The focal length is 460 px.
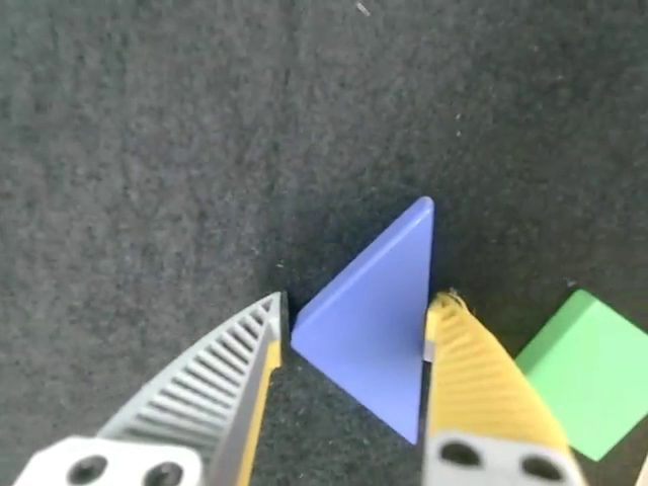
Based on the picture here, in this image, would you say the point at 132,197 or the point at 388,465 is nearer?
the point at 132,197

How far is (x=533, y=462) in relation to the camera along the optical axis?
0.073 meters

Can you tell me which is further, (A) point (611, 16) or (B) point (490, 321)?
(B) point (490, 321)

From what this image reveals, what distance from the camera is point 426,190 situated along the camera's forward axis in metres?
0.106

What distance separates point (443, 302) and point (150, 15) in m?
0.090

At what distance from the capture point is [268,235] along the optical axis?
0.108 m

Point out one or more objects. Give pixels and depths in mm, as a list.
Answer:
- purple triangle (370, 324): 111 mm
- black cloth (152, 152): 101 mm
- green square (593, 370): 112 mm

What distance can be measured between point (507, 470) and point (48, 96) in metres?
0.111

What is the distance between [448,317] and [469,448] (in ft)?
0.123

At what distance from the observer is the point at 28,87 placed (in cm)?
9.6

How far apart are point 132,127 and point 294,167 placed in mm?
36

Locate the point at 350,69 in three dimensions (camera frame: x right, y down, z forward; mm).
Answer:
(8, -35, 95)

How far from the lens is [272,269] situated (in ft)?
0.363

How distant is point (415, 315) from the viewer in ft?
0.362

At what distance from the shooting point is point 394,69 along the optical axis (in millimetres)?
95

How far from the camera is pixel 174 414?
0.085 m

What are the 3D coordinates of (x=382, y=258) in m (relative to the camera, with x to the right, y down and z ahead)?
(0.016, 0.005, 0.107)
